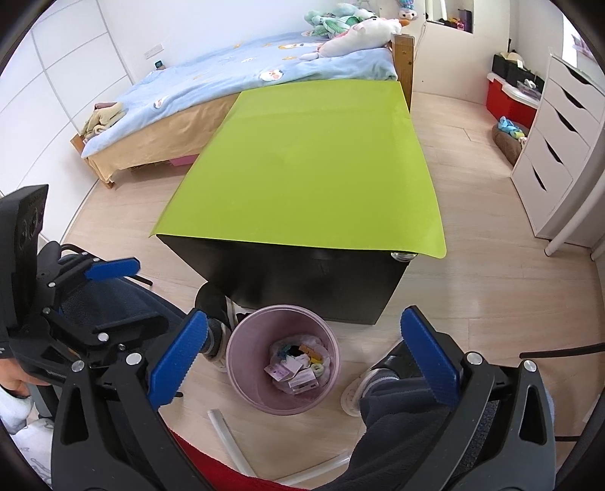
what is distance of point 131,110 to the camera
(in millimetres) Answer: 973 mm.
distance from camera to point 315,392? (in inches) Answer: 18.1 in.
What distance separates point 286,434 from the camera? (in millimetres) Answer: 442 mm.
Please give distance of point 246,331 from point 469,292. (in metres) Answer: 0.619 m.
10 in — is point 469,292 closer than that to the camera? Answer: No.
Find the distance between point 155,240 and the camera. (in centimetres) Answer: 88.4 cm.
